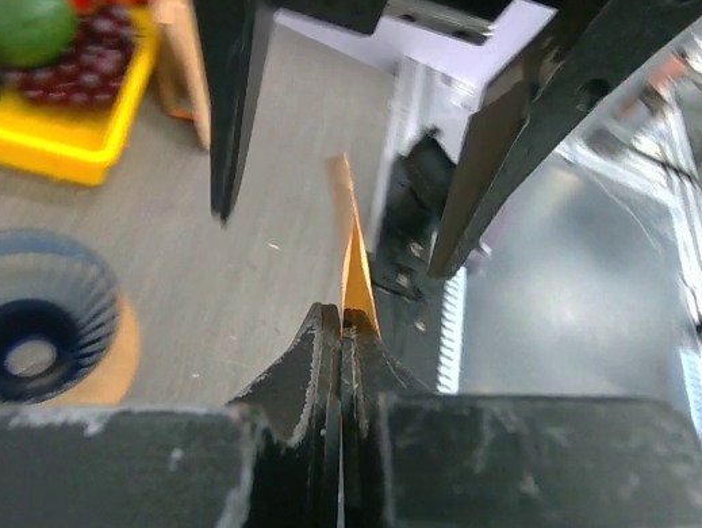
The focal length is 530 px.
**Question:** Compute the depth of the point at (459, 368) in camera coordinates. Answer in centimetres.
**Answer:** 57.6 centimeters.

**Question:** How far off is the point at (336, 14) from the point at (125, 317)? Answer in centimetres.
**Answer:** 22.7 centimeters.

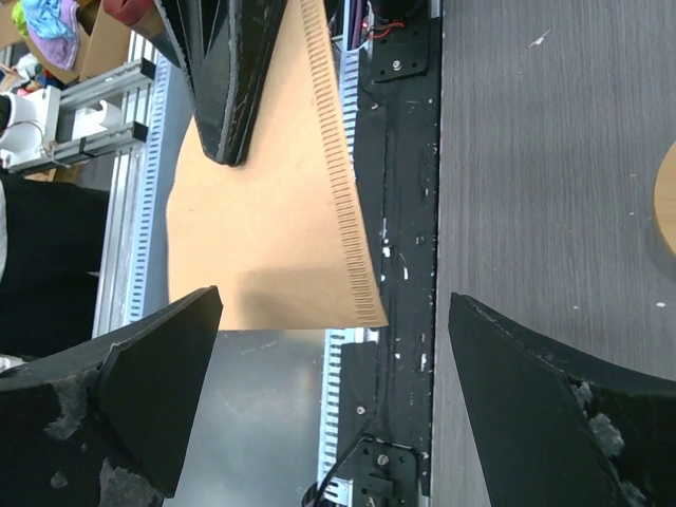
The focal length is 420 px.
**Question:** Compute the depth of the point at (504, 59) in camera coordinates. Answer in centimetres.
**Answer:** 43.4 centimeters.

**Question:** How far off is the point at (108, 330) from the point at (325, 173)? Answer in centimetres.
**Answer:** 69.0 centimeters.

